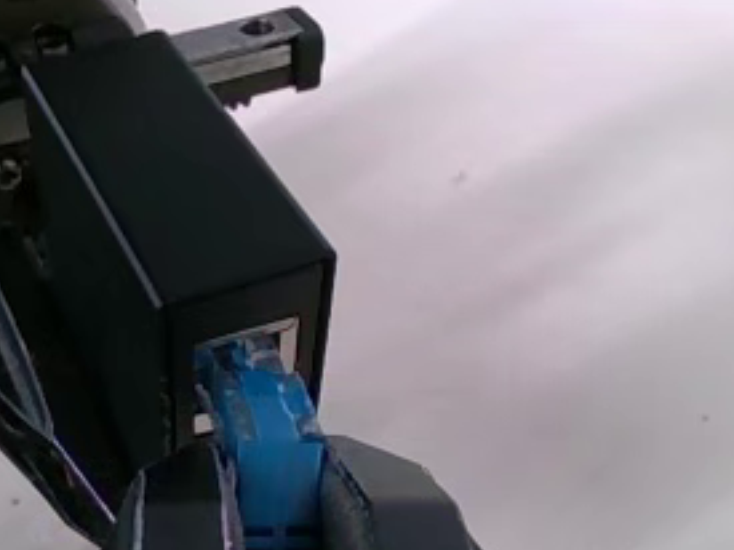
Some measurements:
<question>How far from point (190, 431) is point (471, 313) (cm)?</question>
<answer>22.5</answer>
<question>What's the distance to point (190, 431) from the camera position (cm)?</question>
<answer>10.7</answer>
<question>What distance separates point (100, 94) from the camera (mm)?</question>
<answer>122</answer>
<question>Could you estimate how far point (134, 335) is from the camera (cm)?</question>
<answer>10.8</answer>
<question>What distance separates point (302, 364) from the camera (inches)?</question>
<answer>4.4</answer>
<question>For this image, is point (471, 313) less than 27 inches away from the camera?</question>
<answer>yes</answer>
